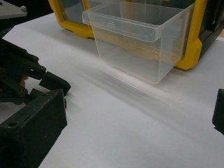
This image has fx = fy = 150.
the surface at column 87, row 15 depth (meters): 0.204
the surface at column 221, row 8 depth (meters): 0.215
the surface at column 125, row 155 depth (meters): 0.156
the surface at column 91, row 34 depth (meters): 0.365
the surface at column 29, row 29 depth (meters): 0.501
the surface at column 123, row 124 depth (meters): 0.184
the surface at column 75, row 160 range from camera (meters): 0.162
